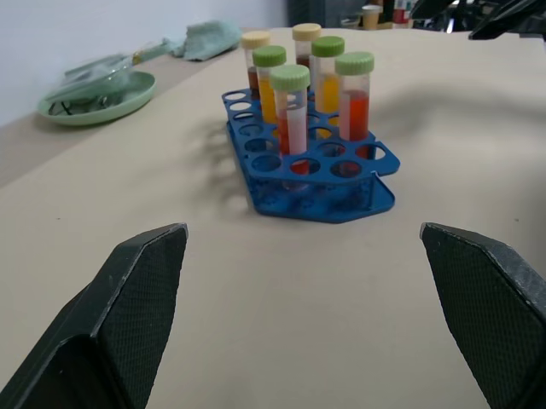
Comparing the spot at (119, 246) with the spot at (205, 234), the nearer to the camera is the spot at (119, 246).
The offset in depth of the spot at (194, 76) relative to the spot at (98, 140) is 178 mm.
The vector from the spot at (525, 369) to the spot at (194, 76) has a length of 693 mm.
A string stretched from the spot at (119, 246) to the spot at (205, 234) would measure 228 mm.
The camera sees the spot at (111, 276) at a depth of 67 mm.
Going straight from the spot at (98, 140) to the spot at (111, 276) covers 480 mm.
The depth of the spot at (525, 369) is 61 mm.
In camera coordinates, the spot at (483, 262) has a depth of 73 mm.
